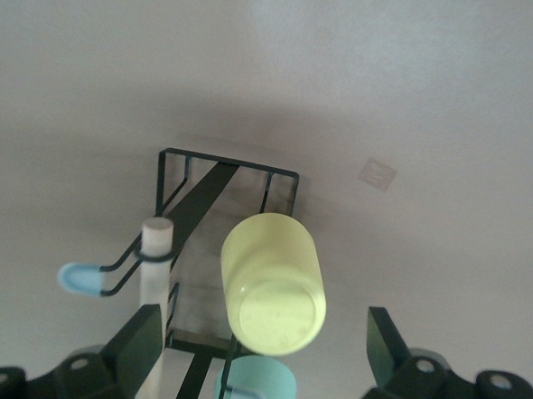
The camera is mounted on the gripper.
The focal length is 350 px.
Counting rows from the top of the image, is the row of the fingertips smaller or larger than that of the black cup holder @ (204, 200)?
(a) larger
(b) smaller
(a)
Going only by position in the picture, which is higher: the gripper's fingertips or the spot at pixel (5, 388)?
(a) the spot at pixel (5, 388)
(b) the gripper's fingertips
(b)
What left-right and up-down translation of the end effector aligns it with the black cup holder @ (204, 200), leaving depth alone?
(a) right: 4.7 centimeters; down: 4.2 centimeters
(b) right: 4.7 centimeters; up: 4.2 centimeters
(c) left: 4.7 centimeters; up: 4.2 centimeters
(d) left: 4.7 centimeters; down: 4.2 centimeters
(c)
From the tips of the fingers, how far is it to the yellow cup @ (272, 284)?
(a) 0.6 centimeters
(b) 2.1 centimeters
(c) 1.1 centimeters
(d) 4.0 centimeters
(d)
